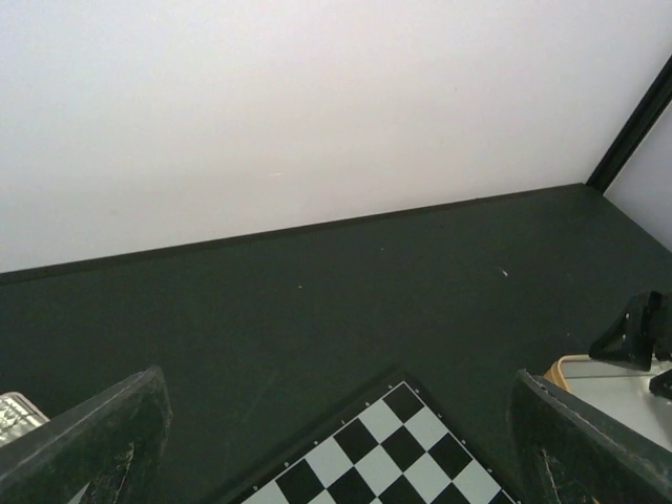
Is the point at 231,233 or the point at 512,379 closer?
the point at 512,379

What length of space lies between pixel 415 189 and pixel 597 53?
320mm

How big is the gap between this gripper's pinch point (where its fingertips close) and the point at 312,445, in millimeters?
313

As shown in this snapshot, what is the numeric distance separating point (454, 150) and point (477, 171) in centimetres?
7.7

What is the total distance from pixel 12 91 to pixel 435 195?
556mm

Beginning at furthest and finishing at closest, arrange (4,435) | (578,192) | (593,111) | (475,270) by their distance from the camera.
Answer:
(578,192), (593,111), (475,270), (4,435)

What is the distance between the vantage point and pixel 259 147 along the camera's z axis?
0.505 metres

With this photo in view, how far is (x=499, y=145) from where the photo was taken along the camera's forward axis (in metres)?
0.648

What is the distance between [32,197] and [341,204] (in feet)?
1.263

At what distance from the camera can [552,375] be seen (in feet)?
1.371

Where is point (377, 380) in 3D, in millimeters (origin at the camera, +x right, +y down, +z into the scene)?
(43, 136, 443)

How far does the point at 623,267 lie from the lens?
618 millimetres

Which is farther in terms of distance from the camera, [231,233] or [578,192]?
[578,192]

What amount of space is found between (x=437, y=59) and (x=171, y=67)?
309mm

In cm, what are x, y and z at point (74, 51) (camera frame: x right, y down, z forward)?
(-24.1, -18.5, 37.1)

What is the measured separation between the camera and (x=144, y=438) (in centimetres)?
8.5

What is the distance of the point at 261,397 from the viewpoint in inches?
16.40

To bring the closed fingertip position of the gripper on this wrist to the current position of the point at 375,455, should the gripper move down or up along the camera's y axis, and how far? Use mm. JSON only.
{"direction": "down", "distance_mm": 150}

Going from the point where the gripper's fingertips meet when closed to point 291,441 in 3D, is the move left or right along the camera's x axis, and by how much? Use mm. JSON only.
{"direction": "left", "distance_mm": 45}

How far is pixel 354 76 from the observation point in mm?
481

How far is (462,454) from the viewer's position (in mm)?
383

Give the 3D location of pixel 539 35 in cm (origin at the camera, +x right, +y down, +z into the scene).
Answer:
(26.1, -28.5, 52.8)

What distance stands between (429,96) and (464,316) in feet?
0.948

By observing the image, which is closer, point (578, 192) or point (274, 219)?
point (274, 219)

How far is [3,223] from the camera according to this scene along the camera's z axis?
0.461 metres

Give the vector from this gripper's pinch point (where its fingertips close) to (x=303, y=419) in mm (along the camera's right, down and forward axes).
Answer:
(-34, 130, 309)

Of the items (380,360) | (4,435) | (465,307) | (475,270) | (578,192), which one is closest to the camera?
(4,435)
